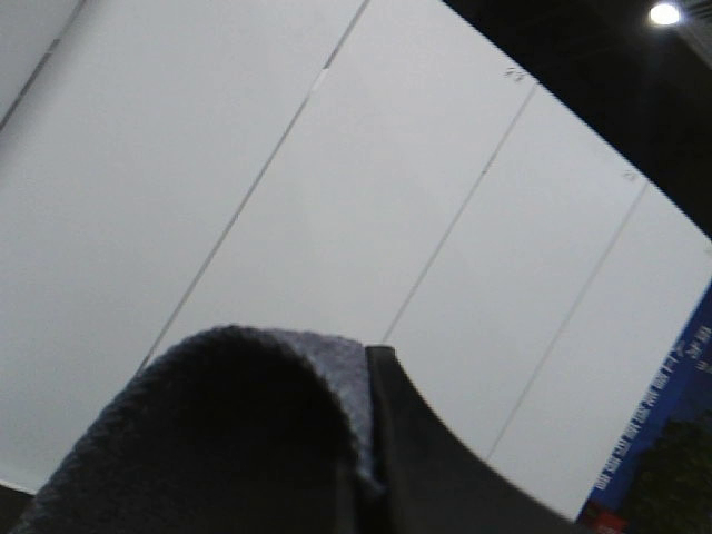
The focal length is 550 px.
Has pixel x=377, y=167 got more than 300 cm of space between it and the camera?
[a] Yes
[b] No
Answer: b
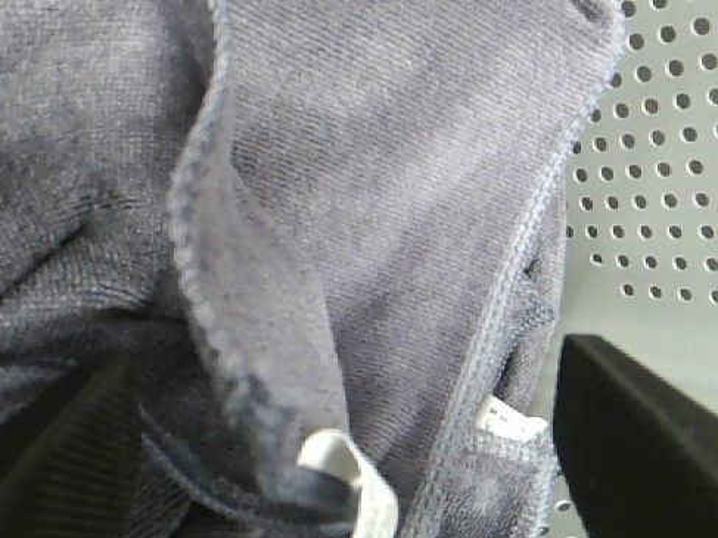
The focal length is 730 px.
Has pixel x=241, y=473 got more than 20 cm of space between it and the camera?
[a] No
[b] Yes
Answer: a
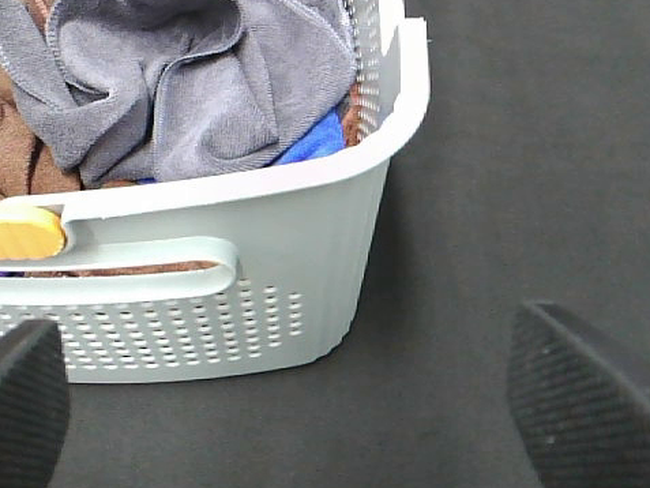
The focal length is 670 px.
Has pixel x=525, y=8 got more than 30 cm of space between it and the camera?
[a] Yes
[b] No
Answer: a
